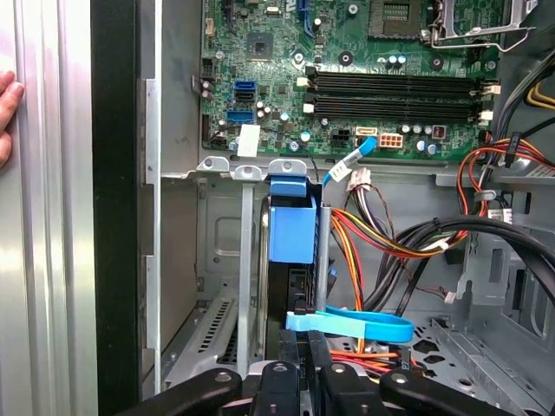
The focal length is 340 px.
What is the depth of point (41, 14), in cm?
30.3
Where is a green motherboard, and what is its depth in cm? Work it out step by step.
Pixel: (348, 79)
Opposite edges: (201, 73), (480, 81)
Apparent span = √((480 - 201)² + (81 - 73)²) = 279 px
True span ≈ 22.6 cm
Distance from the camera = focal length · true span / apparent span = 340 · 22.6 / 279 = 27.5 cm
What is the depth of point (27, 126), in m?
0.315
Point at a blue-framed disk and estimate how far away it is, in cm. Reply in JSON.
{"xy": [292, 229], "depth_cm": 16.0}
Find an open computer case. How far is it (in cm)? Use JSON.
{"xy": [117, 216], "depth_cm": 14.5}
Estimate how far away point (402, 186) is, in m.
0.305
